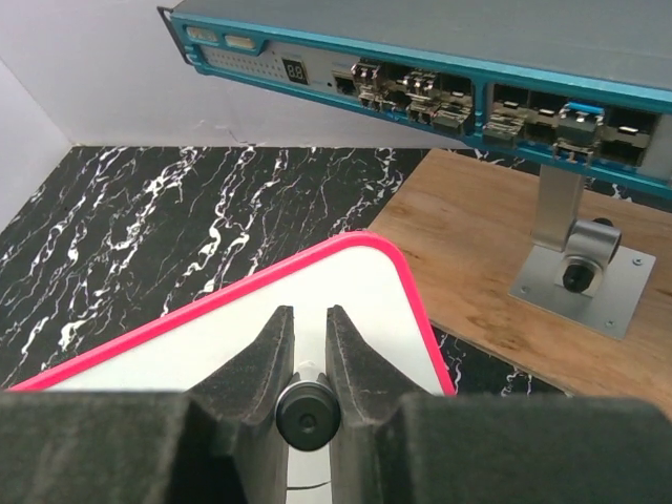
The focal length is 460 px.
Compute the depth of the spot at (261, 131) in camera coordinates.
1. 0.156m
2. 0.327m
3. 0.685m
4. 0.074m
3

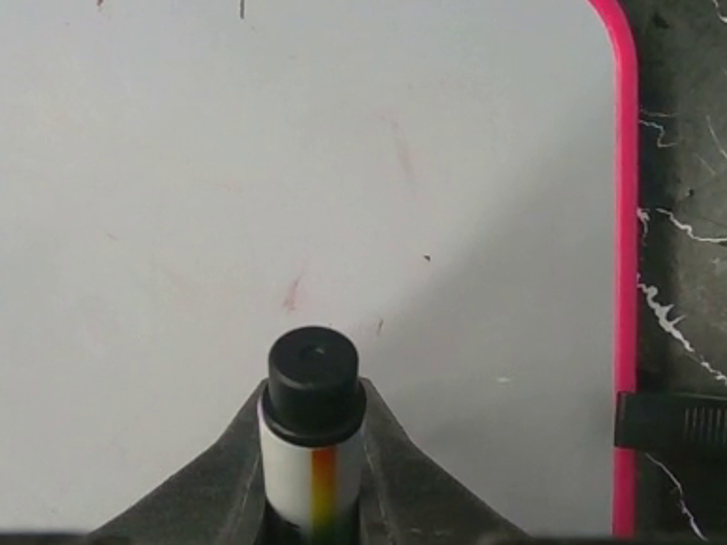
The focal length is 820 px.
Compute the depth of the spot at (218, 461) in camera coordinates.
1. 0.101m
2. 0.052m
1

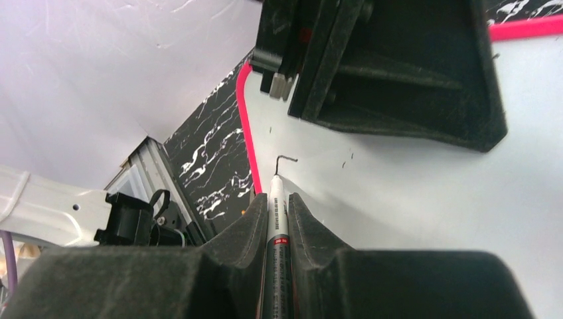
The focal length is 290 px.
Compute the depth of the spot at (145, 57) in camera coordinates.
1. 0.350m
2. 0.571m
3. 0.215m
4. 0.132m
2

